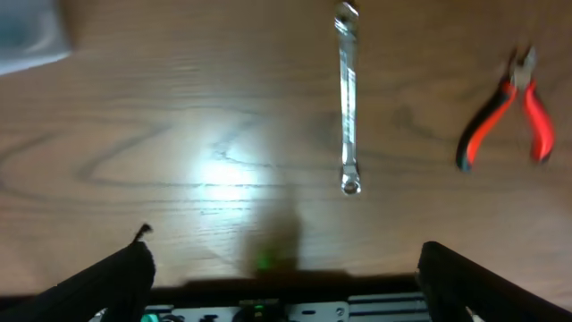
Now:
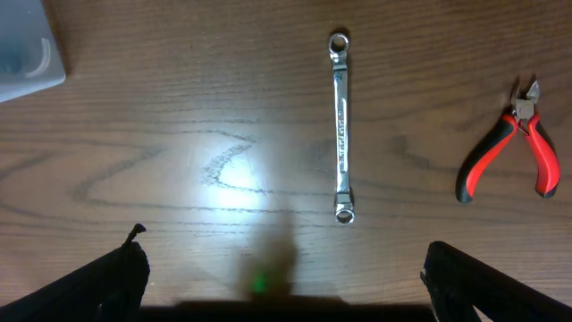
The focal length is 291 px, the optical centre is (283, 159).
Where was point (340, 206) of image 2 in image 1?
[346, 177]
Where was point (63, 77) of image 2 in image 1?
[65, 52]
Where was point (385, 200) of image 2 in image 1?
[389, 171]
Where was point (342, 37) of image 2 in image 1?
[347, 6]
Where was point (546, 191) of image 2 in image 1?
[540, 159]
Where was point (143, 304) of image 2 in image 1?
[152, 287]
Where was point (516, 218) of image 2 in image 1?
[512, 185]
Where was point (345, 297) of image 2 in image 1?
[350, 269]
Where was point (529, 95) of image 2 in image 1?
[526, 61]
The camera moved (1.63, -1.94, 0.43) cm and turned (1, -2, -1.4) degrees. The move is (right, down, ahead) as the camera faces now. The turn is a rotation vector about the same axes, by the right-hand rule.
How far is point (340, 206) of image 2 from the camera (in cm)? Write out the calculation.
Match in image 1: (346, 177)
Lens distortion: small
With the camera's turn undone = (346, 177) rotated by (-1, 2, 1.4) degrees = (356, 184)
Parallax in y = 184 - 206 = -22 px
Pixels from centre = 184 - 159 = 25 px
Depth = (focal length * move down - pixels from centre * move ahead) / parallax = (291 * (-1.94) - 25 * 0.43) / (-22) = (-564.54 - 10.75) / (-22) = -575.29 / (-22) = 26.1 cm
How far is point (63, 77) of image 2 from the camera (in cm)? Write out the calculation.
Match in image 1: (65, 52)
Lens distortion: small
With the camera's turn undone = (65, 52) rotated by (-1, 2, 1.4) degrees = (84, 55)
Parallax in y = 55 - 77 = -22 px
Pixels from centre = 55 - 159 = -104 px
Depth = (focal length * move down - pixels from centre * move ahead) / parallax = (291 * (-1.94) - (-104) * 0.43) / (-22) = (-564.54 - (-44.72)) / (-22) = -519.82 / (-22) = 23.6 cm
